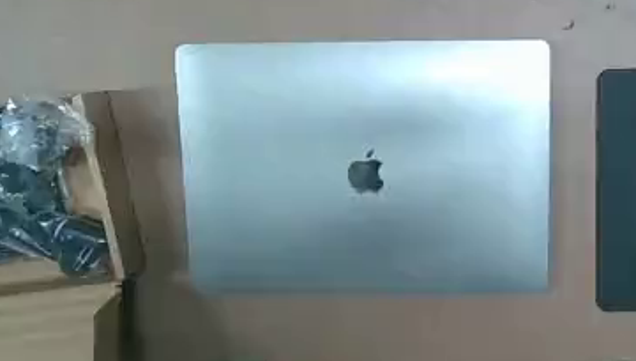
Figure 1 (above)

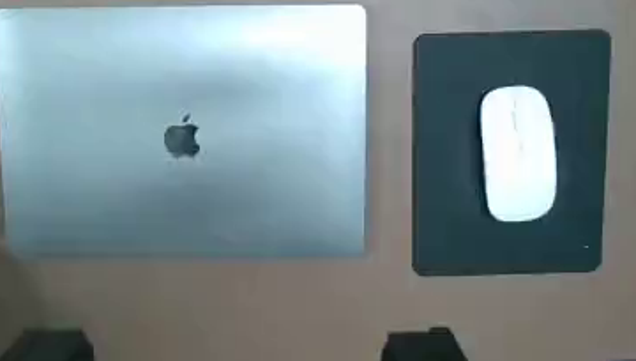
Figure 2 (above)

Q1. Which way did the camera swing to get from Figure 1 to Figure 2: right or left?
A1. right

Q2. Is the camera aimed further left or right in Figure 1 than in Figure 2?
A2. left

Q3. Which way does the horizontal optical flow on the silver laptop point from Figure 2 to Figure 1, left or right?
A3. right

